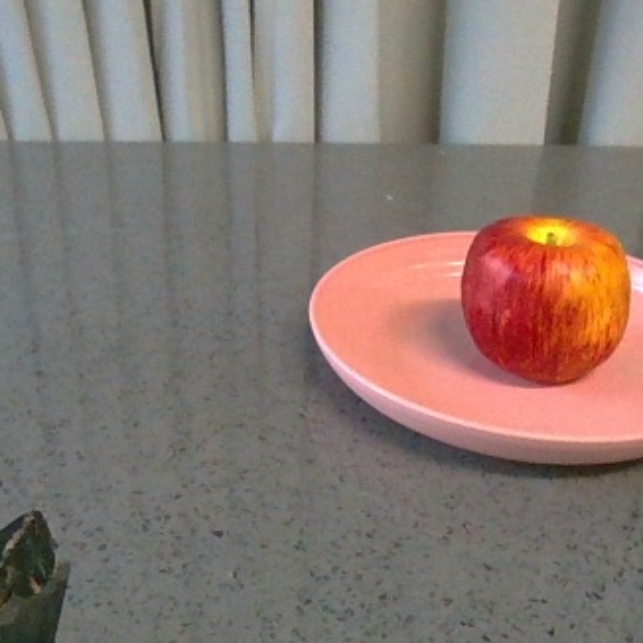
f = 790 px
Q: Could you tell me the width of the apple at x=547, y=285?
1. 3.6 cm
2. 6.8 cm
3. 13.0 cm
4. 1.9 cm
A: 2
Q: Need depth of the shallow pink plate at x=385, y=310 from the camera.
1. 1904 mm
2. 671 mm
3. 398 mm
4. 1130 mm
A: 3
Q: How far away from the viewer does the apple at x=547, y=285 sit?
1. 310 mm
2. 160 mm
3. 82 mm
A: 1
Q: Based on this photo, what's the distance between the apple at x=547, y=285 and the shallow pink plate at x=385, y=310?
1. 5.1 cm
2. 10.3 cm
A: 2
